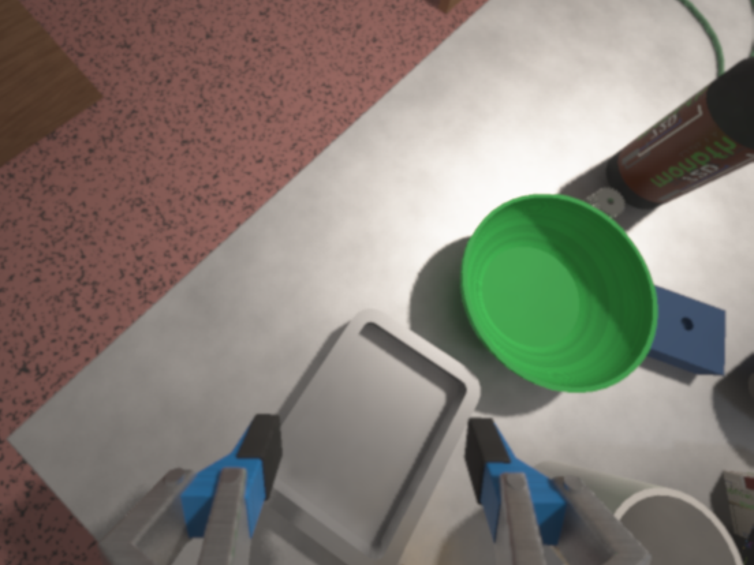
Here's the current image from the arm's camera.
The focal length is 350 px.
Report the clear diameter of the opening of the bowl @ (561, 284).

roughly 0.13 meters

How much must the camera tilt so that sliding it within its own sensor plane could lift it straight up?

roughly 76°

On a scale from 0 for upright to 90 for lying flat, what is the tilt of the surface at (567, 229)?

roughly 37°

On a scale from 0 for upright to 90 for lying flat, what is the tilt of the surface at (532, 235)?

roughly 48°

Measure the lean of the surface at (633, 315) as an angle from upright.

roughly 23°

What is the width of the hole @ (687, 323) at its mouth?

roughly 0.01 meters

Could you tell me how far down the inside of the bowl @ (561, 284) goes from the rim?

roughly 0.04 meters

